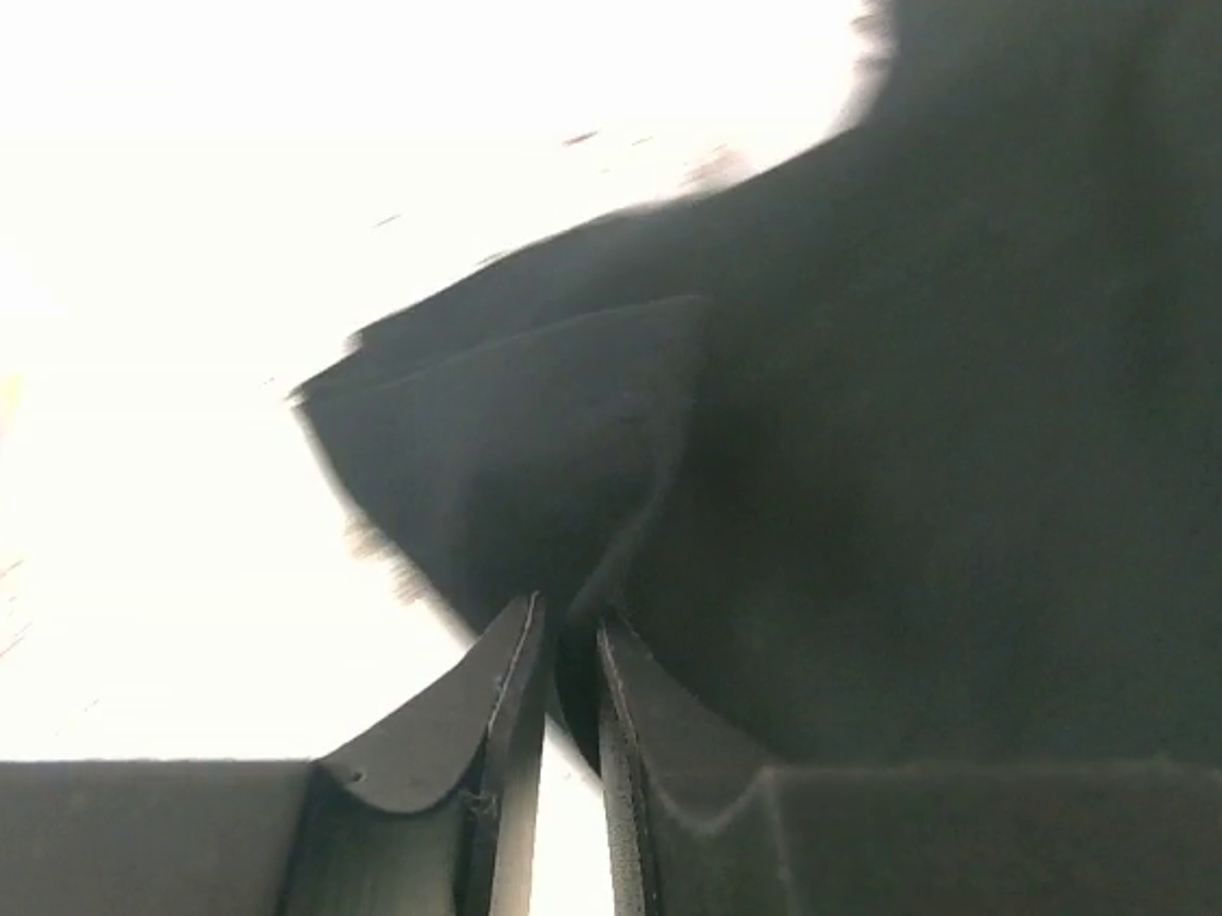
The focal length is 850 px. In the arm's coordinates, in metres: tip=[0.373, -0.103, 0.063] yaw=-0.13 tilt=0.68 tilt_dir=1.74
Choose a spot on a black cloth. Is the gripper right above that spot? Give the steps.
Black cloth: pixel (899, 424)
Where the gripper would land: (599, 572)
Error right in the image ≈ 0.058 m
Error up in the image ≈ 0.032 m
Image right, in the arm's axes = (cos(yaw), sin(yaw)) = (cos(-0.13), sin(-0.13)) = (0.992, -0.130)
Image up, in the arm's axes = (-sin(yaw), cos(yaw)) = (0.130, 0.992)
Move = error right × image right + error up × image up = 0.058 × (0.992, -0.130) + 0.032 × (0.130, 0.992) = (0.062, 0.024) m
Goal = tip + move = (0.373, -0.103) + (0.062, 0.024) = (0.435, -0.079) m
Distance to move = √(0.062² + 0.024²) = 0.066 m
Lined up (within 0.02 m)? 0.066 ≥ 0.02, so no
